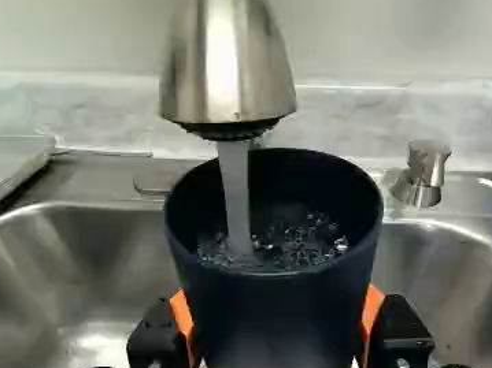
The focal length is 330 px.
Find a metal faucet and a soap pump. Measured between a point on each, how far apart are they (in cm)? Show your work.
Metal faucet: pixel (226, 54), depth ≈ 11.0 cm
Soap pump: pixel (421, 173), depth ≈ 33.2 cm
Offset in the image plane ≈ 16.5 cm
Depth offset = 33.2 - 11.0 = 22.2 cm
Distance = sqrt(offset in the image plane^2 + depth offset^2) = sqrt(16.5^2 + 22.2^2) = 27.7 cm
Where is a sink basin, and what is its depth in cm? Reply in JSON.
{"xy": [4, 293], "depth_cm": 34.5}
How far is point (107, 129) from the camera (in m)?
0.436
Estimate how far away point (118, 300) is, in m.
0.423
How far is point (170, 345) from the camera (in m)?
0.123
